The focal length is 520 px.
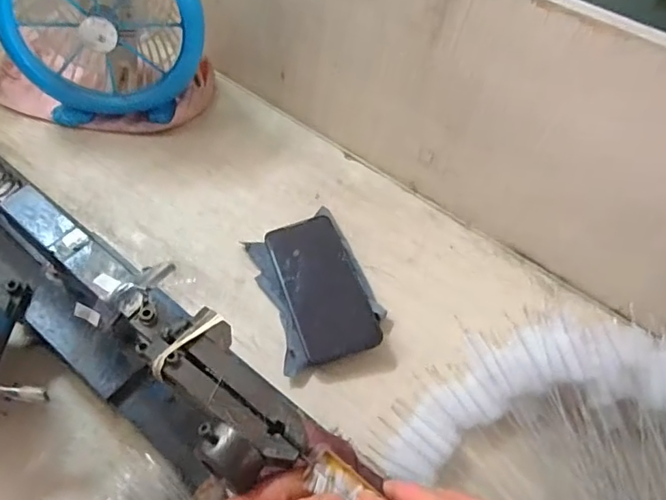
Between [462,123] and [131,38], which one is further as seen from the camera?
[131,38]

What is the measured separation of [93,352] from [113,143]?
12.09 inches

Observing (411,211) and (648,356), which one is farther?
(411,211)

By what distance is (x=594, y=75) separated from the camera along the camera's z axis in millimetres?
459

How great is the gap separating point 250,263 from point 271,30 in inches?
11.96

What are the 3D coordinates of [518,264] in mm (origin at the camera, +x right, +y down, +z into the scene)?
(210, 15, 621)

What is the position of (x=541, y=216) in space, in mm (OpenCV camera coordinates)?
(223, -37, 587)

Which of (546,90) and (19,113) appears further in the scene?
(19,113)

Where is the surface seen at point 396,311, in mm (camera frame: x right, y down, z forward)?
(66, 64, 565)

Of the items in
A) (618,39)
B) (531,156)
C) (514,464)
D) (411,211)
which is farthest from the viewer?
(411,211)

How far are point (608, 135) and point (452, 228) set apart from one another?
194 mm

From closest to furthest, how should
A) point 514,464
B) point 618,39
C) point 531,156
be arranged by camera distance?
1. point 618,39
2. point 514,464
3. point 531,156

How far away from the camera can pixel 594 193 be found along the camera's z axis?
21.10 inches

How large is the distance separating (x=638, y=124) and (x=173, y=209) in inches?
18.52

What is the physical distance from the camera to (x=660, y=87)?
43.8cm

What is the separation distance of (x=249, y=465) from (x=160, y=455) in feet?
0.496

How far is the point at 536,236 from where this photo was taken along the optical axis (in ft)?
1.973

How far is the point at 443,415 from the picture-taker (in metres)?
0.488

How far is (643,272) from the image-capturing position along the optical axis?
0.547 meters

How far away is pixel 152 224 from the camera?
58.6 centimetres

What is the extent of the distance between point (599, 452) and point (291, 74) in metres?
0.526

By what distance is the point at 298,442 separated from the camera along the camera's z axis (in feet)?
1.040

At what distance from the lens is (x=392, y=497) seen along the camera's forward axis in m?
0.304
